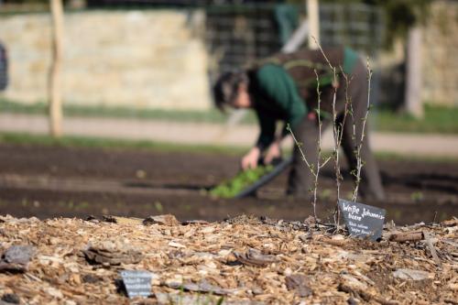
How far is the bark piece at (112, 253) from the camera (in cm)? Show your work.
Opposite edges: (81, 252), (142, 255)
Physical size ~ 31.1 cm
Size in pixels = sqrt((142 - 81)**2 + (255 - 252)**2) = 61 px
Focal length ~ 1850 px
Distance = focal length * physical size / size in pixels = 1850 * 31.1 / 61 = 943.2 cm
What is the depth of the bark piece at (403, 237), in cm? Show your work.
Opposite edges: (388, 238), (423, 235)
Physical size ~ 20.7 cm
Size in pixels = sqrt((423 - 388)**2 + (238 - 235)**2) = 35 px
Distance = focal length * physical size / size in pixels = 1850 * 20.7 / 35 = 1094.1 cm
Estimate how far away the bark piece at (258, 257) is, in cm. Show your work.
Opposite edges: (233, 253), (278, 259)
Physical size ~ 23.3 cm
Size in pixels = sqrt((278 - 233)**2 + (259 - 253)**2) = 45 px
Distance = focal length * physical size / size in pixels = 1850 * 23.3 / 45 = 957.9 cm
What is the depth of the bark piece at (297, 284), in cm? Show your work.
Opposite edges: (286, 285), (310, 285)
Physical size ~ 12.1 cm
Size in pixels = 310 - 286 = 24 px
Distance = focal length * physical size / size in pixels = 1850 * 12.1 / 24 = 932.7 cm
